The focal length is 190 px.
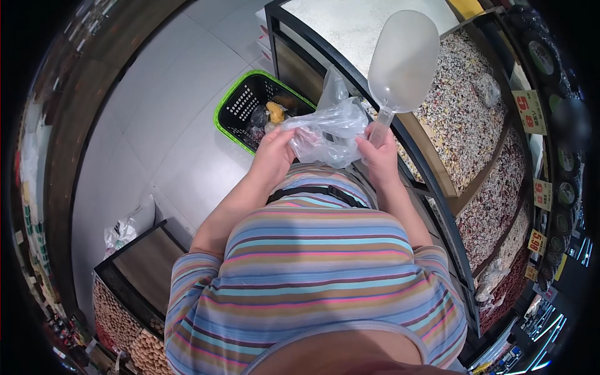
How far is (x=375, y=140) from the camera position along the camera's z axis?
1.012 feet

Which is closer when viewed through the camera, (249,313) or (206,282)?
(249,313)

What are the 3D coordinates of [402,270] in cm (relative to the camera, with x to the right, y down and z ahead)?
(11.8, 9.1, 19.4)

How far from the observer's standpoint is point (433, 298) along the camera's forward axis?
0.163 m

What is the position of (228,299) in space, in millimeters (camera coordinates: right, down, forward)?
(-78, 109, 168)

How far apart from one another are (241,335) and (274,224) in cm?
13.9

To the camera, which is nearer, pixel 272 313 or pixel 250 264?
pixel 272 313

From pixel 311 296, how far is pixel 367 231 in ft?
0.360

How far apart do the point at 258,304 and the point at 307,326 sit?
52 millimetres

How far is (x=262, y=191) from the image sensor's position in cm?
32.2

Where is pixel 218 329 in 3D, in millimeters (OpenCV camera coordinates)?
(-84, 133, 141)

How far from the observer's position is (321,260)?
0.675 ft

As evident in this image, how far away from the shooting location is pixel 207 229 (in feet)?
1.044

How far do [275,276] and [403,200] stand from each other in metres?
0.266

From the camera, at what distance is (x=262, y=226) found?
0.235m

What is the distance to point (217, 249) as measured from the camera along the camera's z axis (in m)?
0.306

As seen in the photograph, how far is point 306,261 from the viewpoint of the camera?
205mm

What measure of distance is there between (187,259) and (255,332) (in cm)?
19.2

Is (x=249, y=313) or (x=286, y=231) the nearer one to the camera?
(x=249, y=313)

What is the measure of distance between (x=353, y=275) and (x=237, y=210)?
0.702 ft

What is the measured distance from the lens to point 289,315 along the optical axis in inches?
5.93
